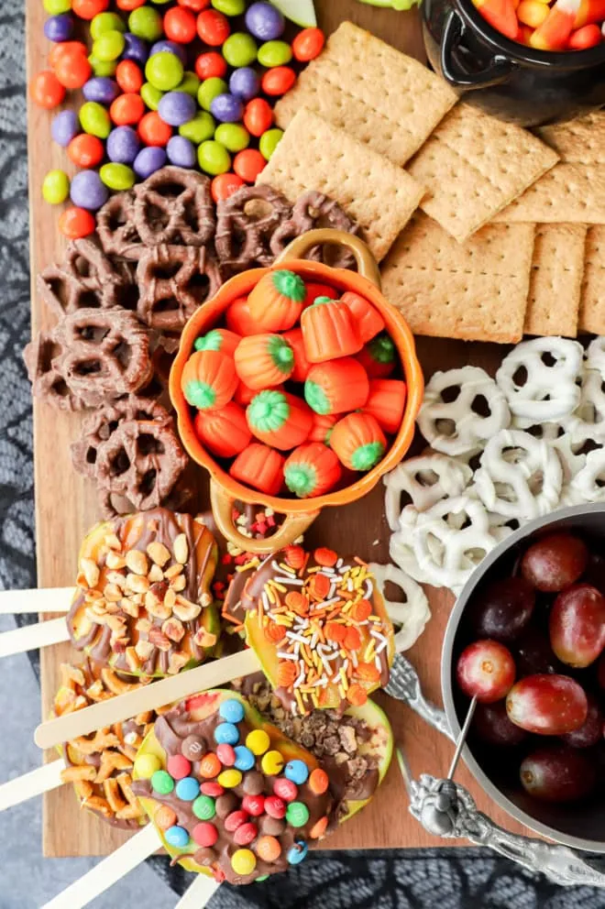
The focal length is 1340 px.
In three-dimensional space, how far apart are the red grape at 547,705 and the orange ceramic pumpkin bowl at 214,317?
19.8 centimetres.
Tell me if the red grape at 547,705 is farther away than the pretzel knot at 90,358. Yes or no?
No.
Tell me the distance from the camera to the white chocolate covered pretzel at 462,410.
57.4 centimetres.
Say the depth of the graham cracker at 370,93.
58.8 centimetres.
From the camera, how far is the orange ceramic pumpkin bowl at 214,317?
53.6 centimetres.
Could you estimate how far the wooden popsicle stick at 146,698 is from the camera?
53.5 centimetres.
Please tell me the depth of the spot at 594,184 as seen from the camera.
57.9 centimetres.
Estimate the distance between the camera and the spot at 576,406.
56.4 centimetres.
